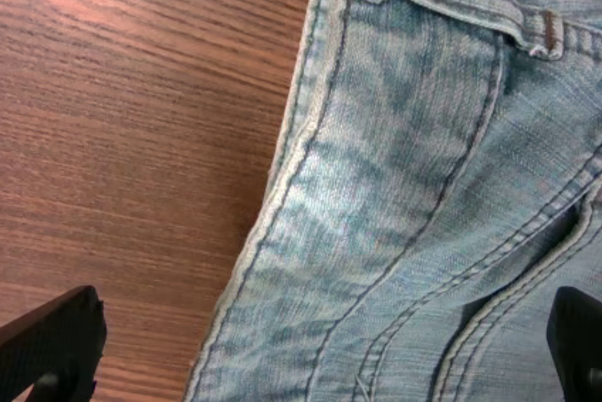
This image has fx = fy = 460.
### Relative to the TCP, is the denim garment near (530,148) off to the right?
Yes

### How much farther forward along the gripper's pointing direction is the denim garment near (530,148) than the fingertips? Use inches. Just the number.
2

